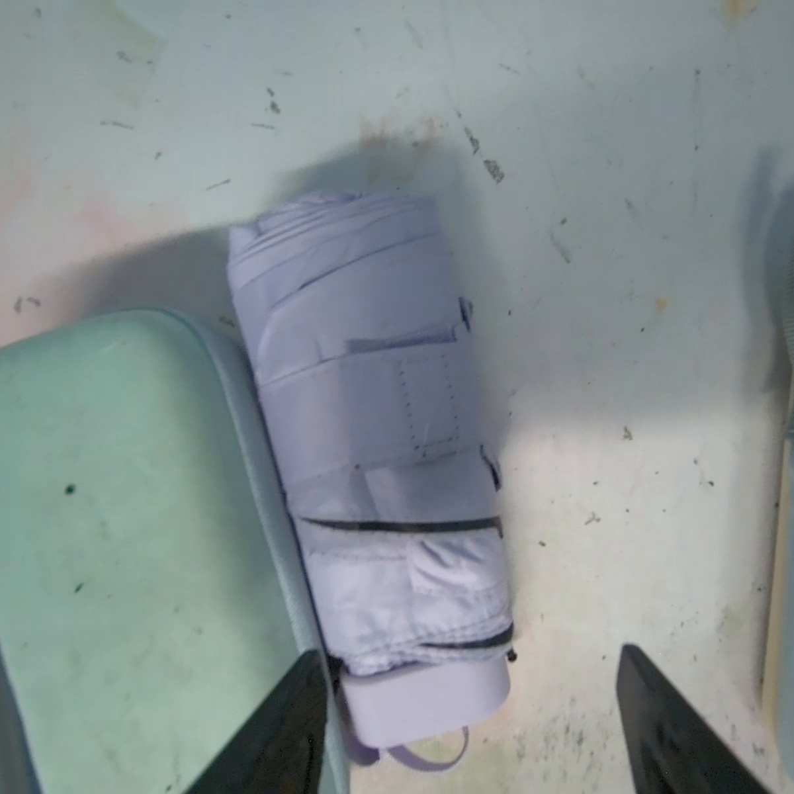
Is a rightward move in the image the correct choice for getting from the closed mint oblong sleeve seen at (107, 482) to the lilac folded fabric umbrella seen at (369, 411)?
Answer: Yes
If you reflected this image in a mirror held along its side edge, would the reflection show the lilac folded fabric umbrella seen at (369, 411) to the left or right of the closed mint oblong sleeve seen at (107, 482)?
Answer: Left
